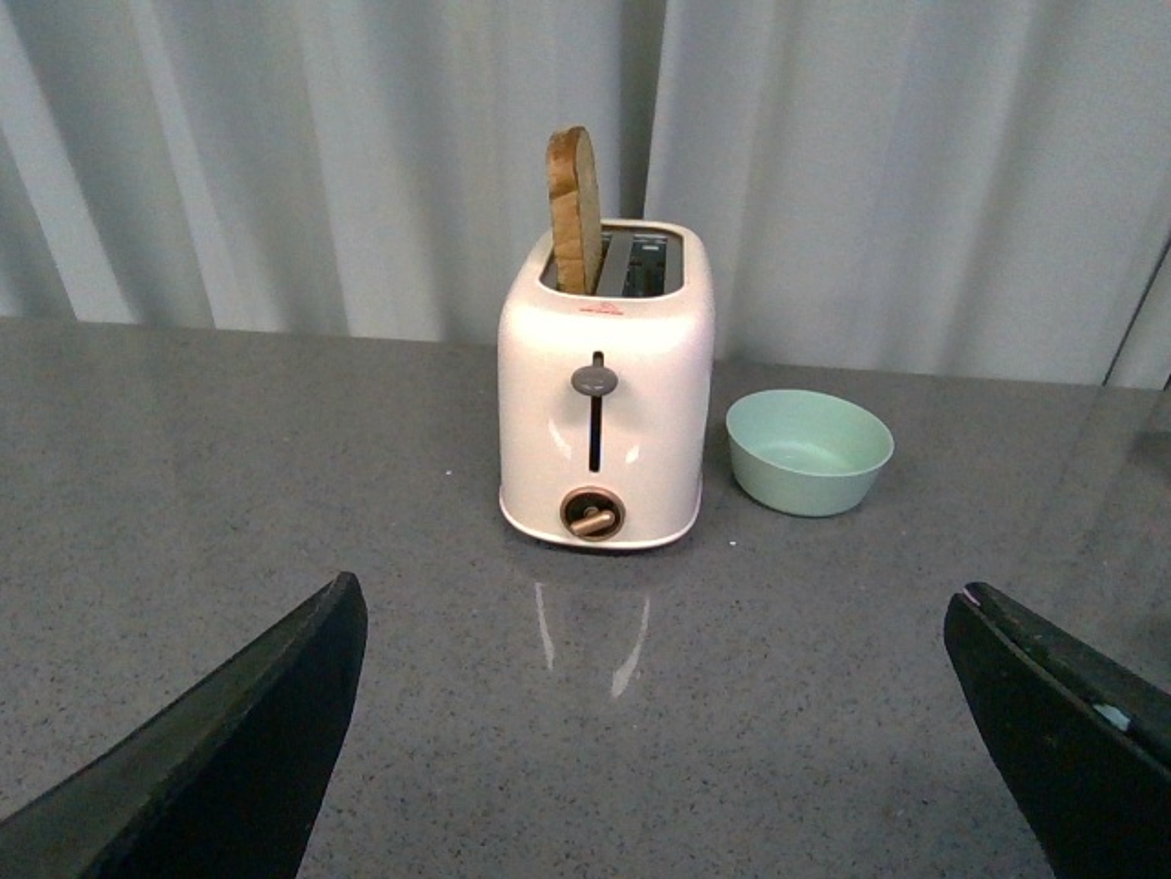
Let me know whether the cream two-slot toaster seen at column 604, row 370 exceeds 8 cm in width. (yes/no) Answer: Yes
